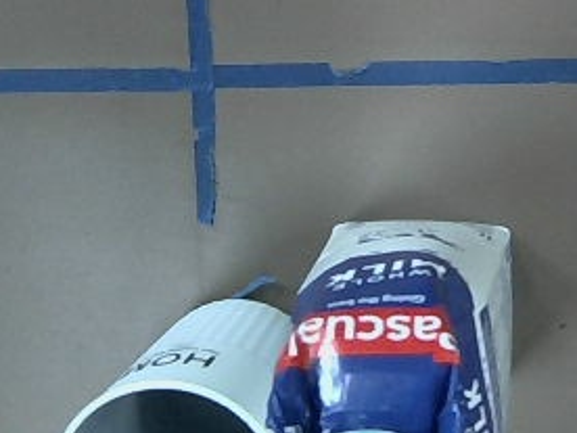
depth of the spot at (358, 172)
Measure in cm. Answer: 41.2
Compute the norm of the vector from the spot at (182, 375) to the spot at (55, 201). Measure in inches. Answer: 5.1
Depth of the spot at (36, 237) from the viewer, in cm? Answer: 45.0
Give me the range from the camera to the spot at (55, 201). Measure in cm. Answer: 44.4
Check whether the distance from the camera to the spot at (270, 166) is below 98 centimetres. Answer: Yes
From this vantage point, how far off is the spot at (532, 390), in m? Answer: 0.417
